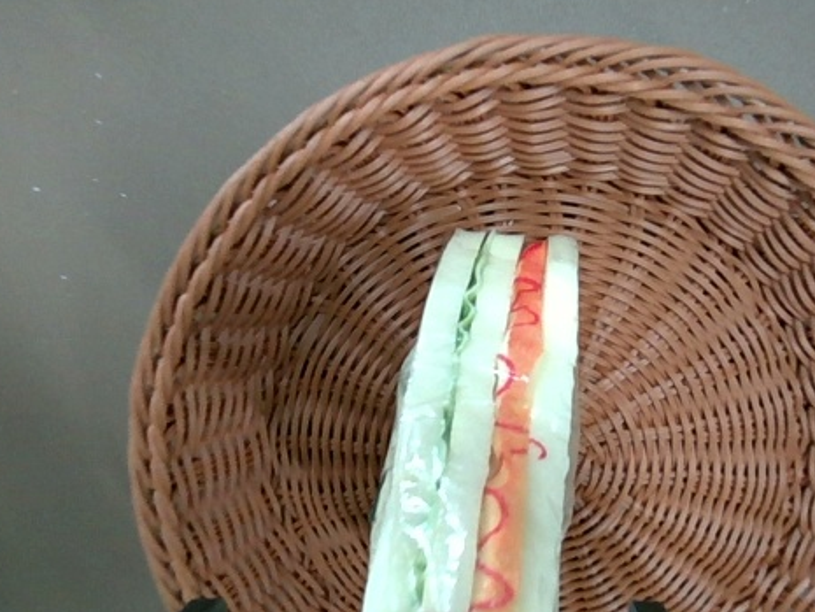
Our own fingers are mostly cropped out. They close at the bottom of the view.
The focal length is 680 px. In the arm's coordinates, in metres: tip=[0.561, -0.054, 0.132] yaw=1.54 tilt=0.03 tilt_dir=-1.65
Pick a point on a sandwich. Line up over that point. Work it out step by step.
Sandwich: pixel (481, 474)
Spot straight below the gripper: (434, 603)
Gap right in the image ≈ 0.011 m
Gap up in the image ≈ 0.026 m
Image right, in the arm's axes = (cos(yaw), sin(yaw)) = (cos(1.54), sin(1.54)) = (0.031, 1.000)
Image up, in the arm's axes = (-sin(yaw), cos(yaw)) = (-1.000, 0.031)
Move = gap right · image right + gap up · image up = 0.011 · (0.031, 1.000) + 0.026 · (-1.000, 0.031) = (-0.026, 0.012) m
Goal = tip + move = (0.561, -0.054) + (-0.026, 0.012) = (0.535, -0.042) m
Length of the move = √((-0.026)² + 0.012²) = 0.029 m
Lined up already (within 0.02 m)? 0.029 ≥ 0.02, so no
